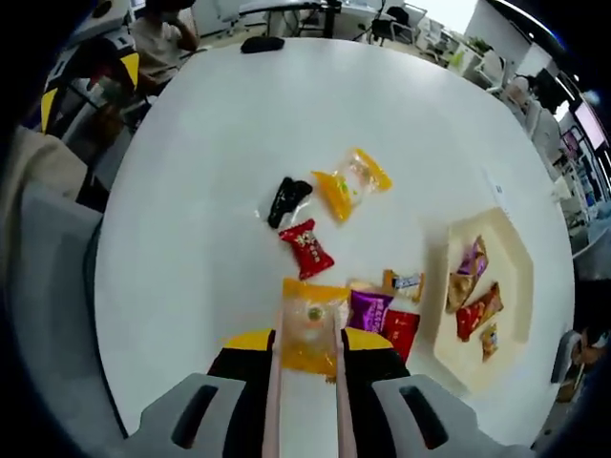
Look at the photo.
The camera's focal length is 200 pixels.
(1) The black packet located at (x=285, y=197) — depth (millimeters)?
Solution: 175 mm
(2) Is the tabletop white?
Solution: Yes, the tabletop is white.
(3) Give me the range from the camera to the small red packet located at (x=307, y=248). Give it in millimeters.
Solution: 159 mm
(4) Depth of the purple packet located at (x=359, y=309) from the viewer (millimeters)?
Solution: 145 mm
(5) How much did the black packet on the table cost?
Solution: The photo doesn't show what the black packet cost, so I can't tell.
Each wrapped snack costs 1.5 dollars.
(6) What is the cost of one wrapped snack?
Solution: One wrapped snack costs 1.5 dollars.
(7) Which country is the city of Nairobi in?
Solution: Nairobi is in Kenya.
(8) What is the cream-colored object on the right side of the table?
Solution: It is a shallow tray with some small wrapped items in it.
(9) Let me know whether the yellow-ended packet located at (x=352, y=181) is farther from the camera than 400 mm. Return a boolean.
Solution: false
